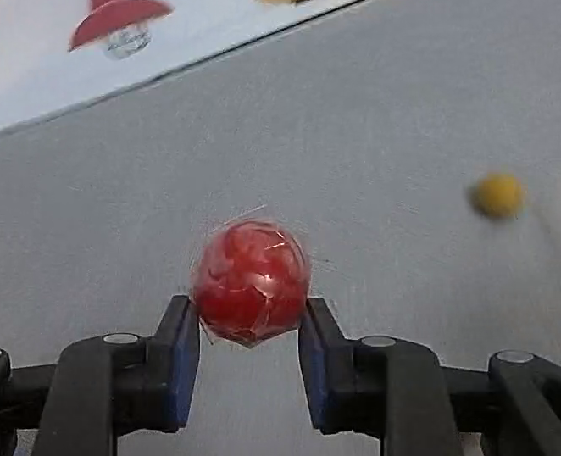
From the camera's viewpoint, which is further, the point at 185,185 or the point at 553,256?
the point at 185,185

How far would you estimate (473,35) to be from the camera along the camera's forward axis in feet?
1.417

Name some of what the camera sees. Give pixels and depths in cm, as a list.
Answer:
- small yellow fruit (497, 197): 34.2 cm
- red fruit (252, 286): 14.5 cm

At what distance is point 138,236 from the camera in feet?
1.141

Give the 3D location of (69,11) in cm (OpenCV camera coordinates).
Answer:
(-15.8, -16.0, 43.3)

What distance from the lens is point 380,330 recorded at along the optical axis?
0.313 meters

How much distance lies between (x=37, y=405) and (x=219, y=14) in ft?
1.316

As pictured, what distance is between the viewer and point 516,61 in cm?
41.7

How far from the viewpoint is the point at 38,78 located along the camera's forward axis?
416mm

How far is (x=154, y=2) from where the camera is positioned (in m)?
0.447

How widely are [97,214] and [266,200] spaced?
99 millimetres

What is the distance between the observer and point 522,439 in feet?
0.256

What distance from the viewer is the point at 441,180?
1.191ft

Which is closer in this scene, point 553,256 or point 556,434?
point 556,434

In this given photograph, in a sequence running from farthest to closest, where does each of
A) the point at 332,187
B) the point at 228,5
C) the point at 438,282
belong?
the point at 228,5
the point at 332,187
the point at 438,282

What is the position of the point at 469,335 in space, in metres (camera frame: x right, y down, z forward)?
(0.096, 0.056, 0.309)

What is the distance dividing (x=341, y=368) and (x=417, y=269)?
0.772 feet

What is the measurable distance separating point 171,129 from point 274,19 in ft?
0.403
